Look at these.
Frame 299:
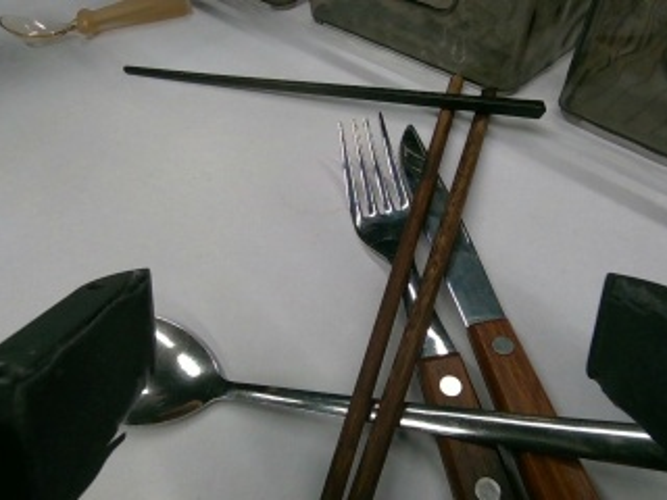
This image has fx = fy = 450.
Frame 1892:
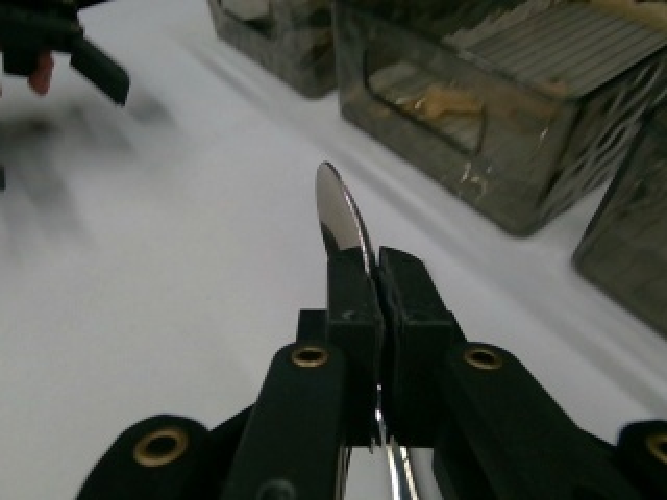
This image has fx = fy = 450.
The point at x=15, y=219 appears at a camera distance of 0.266 m.
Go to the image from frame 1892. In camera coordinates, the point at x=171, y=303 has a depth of 0.215 m.
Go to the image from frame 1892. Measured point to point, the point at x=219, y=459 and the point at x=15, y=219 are 0.274 m apart.
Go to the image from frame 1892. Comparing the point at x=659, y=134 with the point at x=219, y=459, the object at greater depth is the point at x=659, y=134.
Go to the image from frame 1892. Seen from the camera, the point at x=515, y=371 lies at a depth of 0.066 m.
